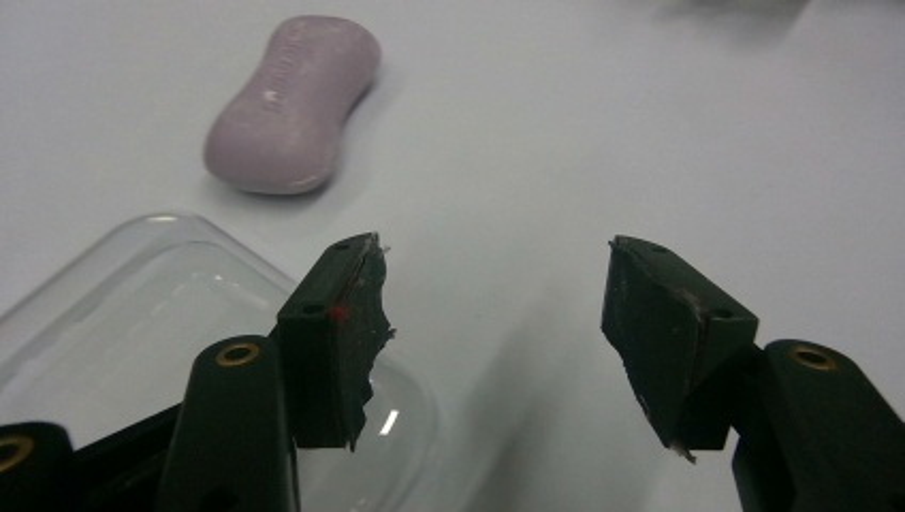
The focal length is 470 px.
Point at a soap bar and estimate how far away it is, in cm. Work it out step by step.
Pixel: (293, 103)
Edge pixels: (246, 83), (344, 127)
Size in pixels = √((344 − 246)² + (127 − 83)²) = 107 px
True size ≈ 3.9 cm
Depth = focal length × true size ÷ size in pixels = 470 × 3.9 ÷ 107 = 17.1 cm
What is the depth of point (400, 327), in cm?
15.3
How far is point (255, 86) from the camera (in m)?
0.17
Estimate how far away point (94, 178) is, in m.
0.20
